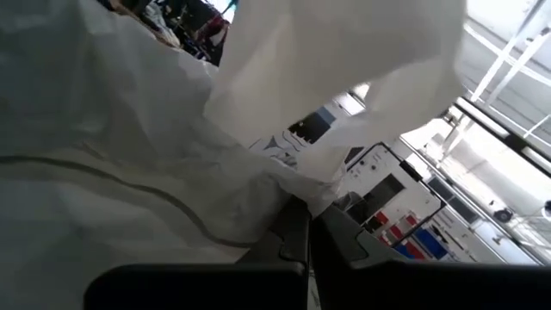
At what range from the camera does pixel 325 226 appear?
0.253ft

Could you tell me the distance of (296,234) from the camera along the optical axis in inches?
2.79

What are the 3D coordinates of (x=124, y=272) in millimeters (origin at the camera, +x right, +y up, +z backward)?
(-20, -15, -36)

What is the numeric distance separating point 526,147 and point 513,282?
2.609 m

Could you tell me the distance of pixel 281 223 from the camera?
0.253 ft

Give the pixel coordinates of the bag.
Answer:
(130, 155)

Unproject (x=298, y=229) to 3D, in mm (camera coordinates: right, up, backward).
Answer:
(5, -19, -74)

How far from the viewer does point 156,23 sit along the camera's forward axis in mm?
2466

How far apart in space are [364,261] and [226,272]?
0.033 meters

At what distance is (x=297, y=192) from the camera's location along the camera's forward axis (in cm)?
10.0

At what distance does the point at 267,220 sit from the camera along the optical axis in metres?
0.107

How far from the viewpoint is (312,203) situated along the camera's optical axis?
9.2 centimetres

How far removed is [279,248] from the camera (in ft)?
0.209
